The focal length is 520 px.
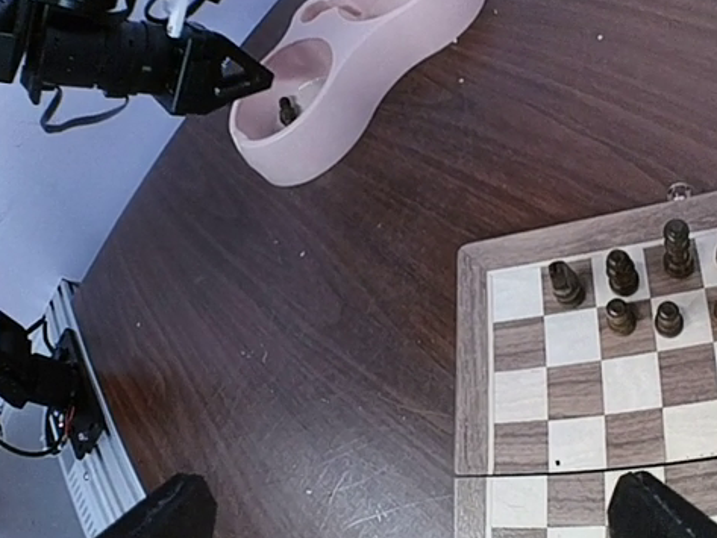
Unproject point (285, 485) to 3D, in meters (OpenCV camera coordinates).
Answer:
(-0.057, 0.163, 0.364)

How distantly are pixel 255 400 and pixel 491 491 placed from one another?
0.22m

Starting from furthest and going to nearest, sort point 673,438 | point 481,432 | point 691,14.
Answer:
point 691,14 → point 481,432 → point 673,438

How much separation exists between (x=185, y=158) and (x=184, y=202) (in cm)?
7.7

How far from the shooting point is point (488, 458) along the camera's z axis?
26.4 cm

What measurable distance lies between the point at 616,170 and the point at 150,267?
505 millimetres

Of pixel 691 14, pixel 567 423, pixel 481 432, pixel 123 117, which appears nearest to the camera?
pixel 567 423

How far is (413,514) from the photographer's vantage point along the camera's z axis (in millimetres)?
301

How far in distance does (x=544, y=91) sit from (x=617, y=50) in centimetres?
6.7

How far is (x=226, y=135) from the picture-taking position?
59.1 centimetres

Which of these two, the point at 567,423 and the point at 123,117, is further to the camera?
the point at 123,117

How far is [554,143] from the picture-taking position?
1.107ft

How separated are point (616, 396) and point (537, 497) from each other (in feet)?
0.22

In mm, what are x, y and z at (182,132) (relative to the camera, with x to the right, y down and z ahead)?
(-244, -184, 665)

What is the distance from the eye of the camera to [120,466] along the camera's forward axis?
19.18 inches

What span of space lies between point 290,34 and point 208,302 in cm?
28.7

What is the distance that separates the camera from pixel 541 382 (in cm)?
26.2

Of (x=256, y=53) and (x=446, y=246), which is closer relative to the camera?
(x=446, y=246)

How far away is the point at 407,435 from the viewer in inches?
12.78

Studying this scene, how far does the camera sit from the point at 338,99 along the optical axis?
0.43m

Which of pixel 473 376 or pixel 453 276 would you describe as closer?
pixel 473 376

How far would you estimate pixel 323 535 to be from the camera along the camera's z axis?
0.33 metres

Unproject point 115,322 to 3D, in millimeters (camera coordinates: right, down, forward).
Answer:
(-301, 68, 591)
